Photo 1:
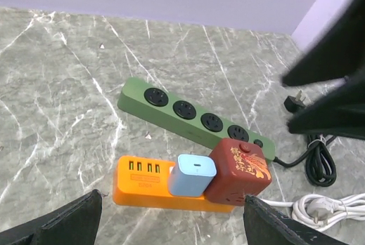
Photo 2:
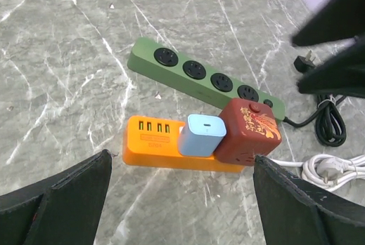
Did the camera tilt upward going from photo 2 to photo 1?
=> yes
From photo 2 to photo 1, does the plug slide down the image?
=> yes
